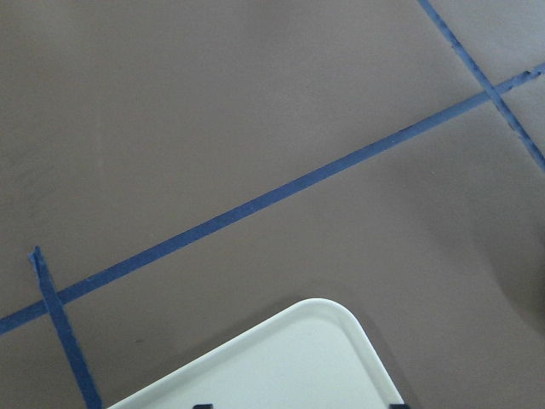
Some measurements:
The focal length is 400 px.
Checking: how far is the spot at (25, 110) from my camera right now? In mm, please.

I'd estimate 309 mm.

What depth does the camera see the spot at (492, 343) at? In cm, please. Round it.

29 cm.

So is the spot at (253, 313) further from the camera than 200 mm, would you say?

yes

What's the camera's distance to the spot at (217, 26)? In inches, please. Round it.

Estimated at 14 in.

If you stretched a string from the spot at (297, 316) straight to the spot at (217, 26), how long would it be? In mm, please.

It's about 253 mm.

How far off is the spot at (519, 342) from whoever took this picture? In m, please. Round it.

Close to 0.29 m.

